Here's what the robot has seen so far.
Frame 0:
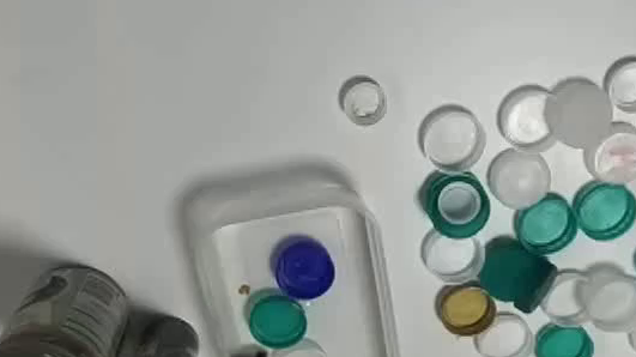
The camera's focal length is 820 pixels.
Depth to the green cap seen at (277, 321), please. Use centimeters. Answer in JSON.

{"estimate_cm": 57.3}

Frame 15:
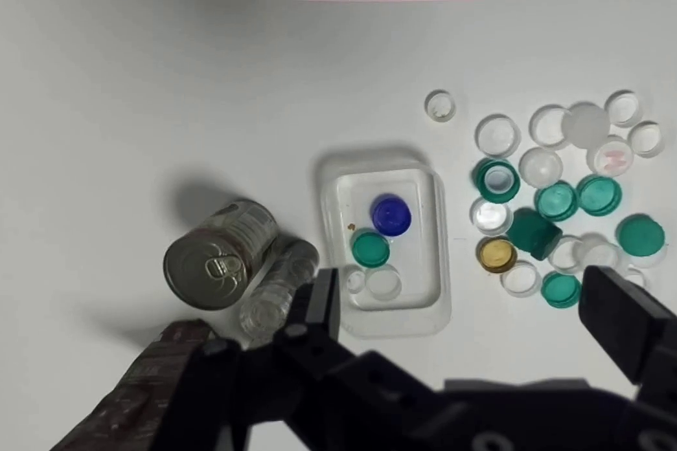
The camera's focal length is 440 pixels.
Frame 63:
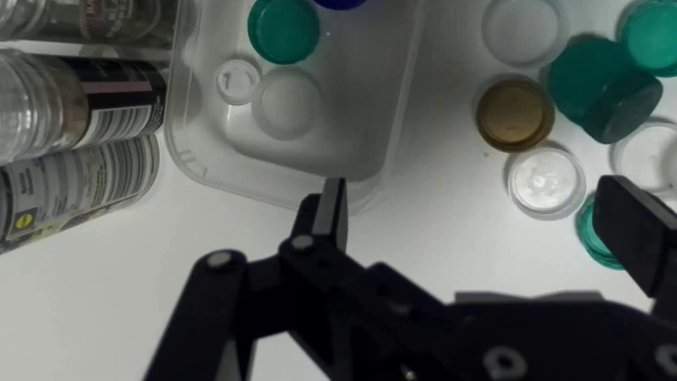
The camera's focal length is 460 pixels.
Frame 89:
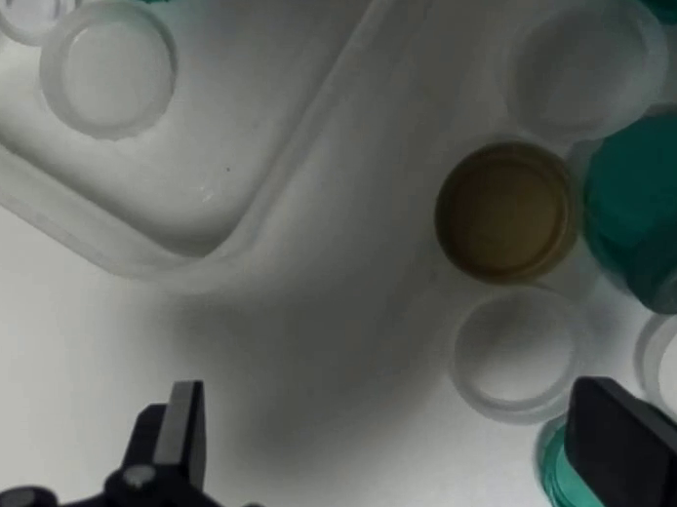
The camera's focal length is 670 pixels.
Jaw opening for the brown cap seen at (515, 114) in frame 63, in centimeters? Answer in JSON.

{"estimate_cm": 4.0}

